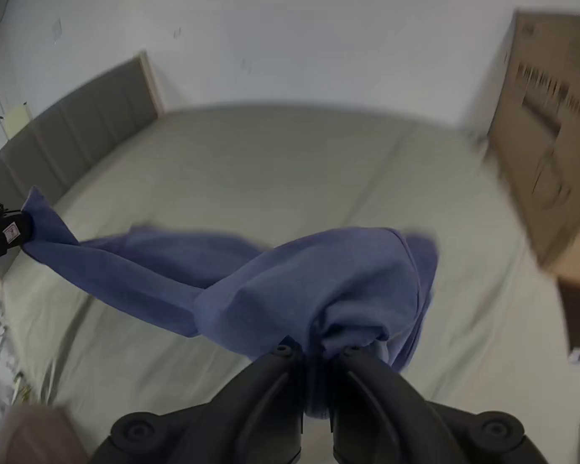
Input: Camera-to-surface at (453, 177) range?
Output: 42.2cm.
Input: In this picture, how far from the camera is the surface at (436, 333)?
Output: 23.6cm.
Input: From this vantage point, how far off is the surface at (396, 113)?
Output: 65.3cm.
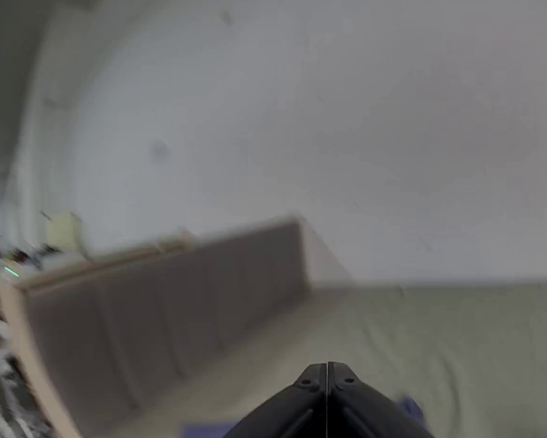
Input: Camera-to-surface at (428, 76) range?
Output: 95.2cm.
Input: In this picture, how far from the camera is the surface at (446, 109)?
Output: 92.8cm.
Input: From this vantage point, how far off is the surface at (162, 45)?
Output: 192.4cm.
